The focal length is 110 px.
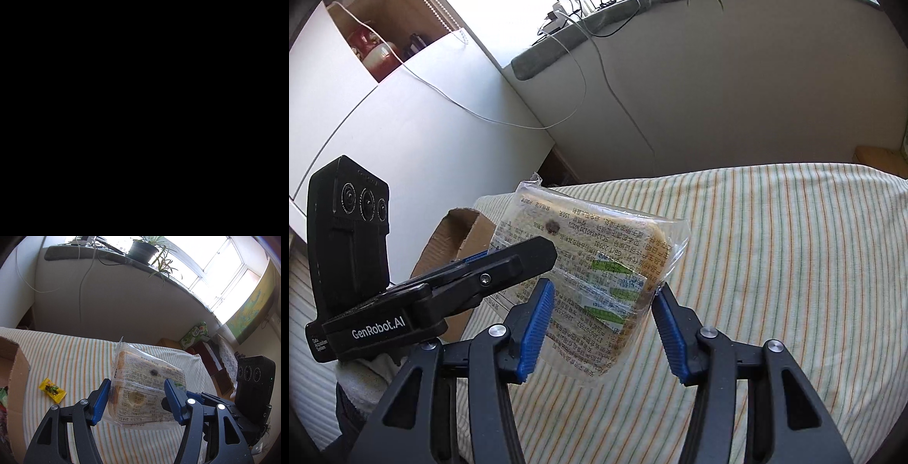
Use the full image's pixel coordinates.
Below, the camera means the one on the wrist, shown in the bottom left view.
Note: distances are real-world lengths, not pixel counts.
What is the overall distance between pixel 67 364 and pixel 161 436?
0.811 ft

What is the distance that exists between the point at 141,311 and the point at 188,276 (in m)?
1.22

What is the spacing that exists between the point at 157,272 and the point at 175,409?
0.58m

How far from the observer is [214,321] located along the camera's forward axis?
32.72 inches

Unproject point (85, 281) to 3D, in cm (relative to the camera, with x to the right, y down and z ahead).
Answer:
(-24.4, -32.9, 37.8)

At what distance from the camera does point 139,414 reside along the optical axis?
4.06 inches

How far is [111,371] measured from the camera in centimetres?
22.2

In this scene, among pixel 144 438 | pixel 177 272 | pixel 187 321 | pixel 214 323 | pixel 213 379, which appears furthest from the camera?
pixel 177 272

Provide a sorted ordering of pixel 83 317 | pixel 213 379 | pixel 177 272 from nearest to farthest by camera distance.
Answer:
pixel 83 317 < pixel 213 379 < pixel 177 272

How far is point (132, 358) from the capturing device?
0.381ft

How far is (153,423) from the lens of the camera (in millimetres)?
113

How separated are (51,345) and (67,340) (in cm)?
4.1

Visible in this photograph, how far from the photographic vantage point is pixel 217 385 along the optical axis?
101.9 centimetres

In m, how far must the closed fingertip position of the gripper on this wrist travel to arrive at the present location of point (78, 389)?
0.12

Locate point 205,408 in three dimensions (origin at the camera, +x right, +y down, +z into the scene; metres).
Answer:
(0.056, 0.046, 0.069)

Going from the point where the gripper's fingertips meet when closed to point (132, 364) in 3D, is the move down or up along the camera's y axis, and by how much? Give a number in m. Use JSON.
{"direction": "up", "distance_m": 0.023}

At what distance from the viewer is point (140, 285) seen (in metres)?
0.47

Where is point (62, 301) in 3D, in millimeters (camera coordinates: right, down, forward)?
(-390, -265, 407)

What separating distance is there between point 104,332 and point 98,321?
0.10 metres

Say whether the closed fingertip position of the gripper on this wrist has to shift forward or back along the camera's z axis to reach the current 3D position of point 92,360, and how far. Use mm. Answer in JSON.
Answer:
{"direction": "forward", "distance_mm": 84}

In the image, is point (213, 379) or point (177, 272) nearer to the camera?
point (213, 379)

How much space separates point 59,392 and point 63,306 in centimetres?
50.0

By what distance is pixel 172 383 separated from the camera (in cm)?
10.5

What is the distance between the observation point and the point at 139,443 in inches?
5.97

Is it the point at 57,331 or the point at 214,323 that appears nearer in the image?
the point at 57,331

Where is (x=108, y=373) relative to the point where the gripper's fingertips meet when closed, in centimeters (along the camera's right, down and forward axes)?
(-6.2, 0.8, 8.6)

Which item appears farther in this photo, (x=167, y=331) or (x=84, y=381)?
(x=167, y=331)
